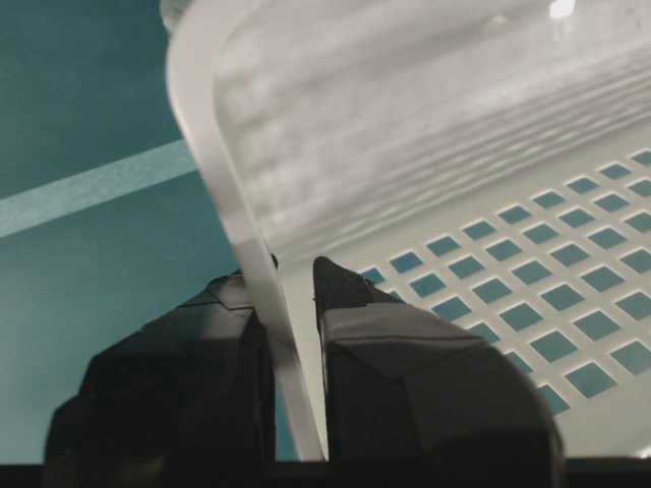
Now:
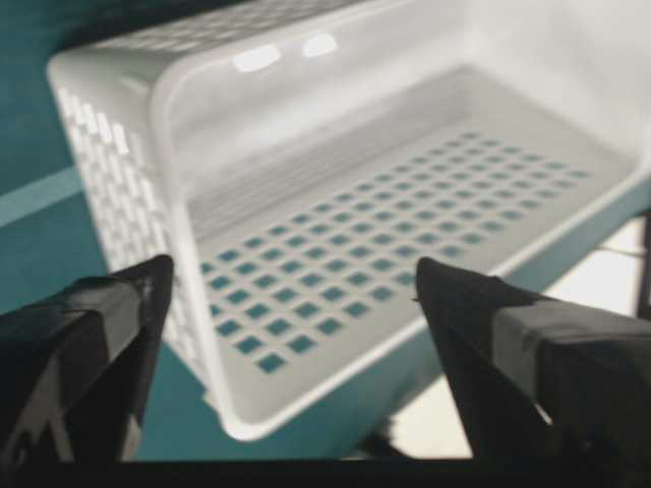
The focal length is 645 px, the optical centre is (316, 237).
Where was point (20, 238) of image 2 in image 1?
[116, 221]
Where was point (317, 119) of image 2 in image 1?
[532, 91]
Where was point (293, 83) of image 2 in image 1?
[503, 38]
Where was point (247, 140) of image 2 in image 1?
[425, 116]
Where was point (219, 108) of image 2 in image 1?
[388, 69]
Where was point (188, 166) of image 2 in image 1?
[338, 146]
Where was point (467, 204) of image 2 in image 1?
out of view
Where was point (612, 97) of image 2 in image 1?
out of view
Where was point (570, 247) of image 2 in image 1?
out of view
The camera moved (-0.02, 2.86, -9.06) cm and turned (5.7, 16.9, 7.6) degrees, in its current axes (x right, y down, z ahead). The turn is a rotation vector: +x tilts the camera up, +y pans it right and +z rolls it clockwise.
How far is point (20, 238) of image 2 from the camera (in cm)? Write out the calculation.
Same point in image 1: (116, 221)
Lens distortion: small
Corrected for the turn = (116, 221) rotated by (-5.7, -16.9, -7.6) degrees = (-118, 333)
Shift in x = -118 - 20 = -138 px
Pixels from centre = -118 - 316 = -434 px
Depth = (focal length * move right - pixels from centre * move ahead) / shift = (645 * (-0.02) - (-434) * (-9.06)) / (-138) = (-12.9 - 3932.04) / (-138) = -3944.94 / (-138) = 28.6 cm
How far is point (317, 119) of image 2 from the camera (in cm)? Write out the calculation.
Same point in image 1: (532, 91)
Lens distortion: small
Corrected for the turn = (532, 91) rotated by (-5.7, -16.9, -7.6) degrees = (317, 149)
Shift in y = 149 - 119 = 30 px
Pixels from centre = 149 - 237 = -88 px
Depth = (focal length * move down - pixels from centre * move ahead) / shift = (645 * 2.86 - (-88) * (-9.06)) / 30 = (1844.7 - 797.28) / 30 = 1047.42 / 30 = 34.9 cm
